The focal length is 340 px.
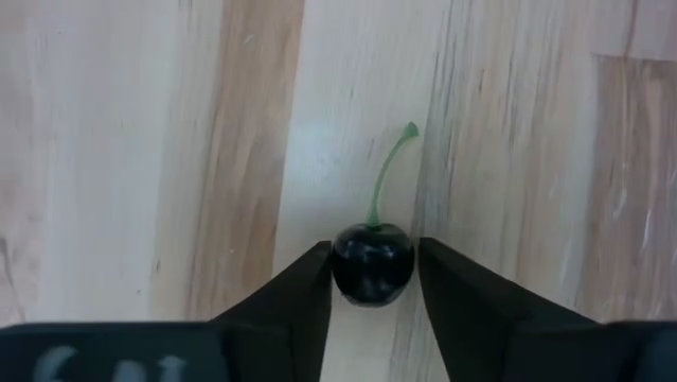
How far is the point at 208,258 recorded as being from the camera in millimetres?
122

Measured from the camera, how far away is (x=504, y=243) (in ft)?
0.355

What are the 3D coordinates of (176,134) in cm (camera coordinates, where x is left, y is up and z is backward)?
(5.7, 2.0, -12.2)

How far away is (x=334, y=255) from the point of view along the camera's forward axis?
100 millimetres

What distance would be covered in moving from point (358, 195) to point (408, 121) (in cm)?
2.9

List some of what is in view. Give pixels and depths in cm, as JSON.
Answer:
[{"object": "black cherry", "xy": [371, 263], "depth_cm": 9.6}]

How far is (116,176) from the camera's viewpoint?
12.6 cm

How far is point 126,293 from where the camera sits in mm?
127

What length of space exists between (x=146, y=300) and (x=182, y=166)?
52 mm

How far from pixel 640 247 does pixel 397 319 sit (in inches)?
3.07

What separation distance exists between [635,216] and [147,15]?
174mm

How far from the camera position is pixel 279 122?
117mm

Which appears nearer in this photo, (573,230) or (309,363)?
(309,363)

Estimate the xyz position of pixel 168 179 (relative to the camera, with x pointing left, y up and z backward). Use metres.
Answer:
(0.061, 0.004, -0.123)

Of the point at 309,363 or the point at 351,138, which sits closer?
the point at 309,363

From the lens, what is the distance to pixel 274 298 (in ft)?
0.221

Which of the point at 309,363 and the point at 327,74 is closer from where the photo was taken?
the point at 309,363

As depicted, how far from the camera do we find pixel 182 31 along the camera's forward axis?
0.120 metres
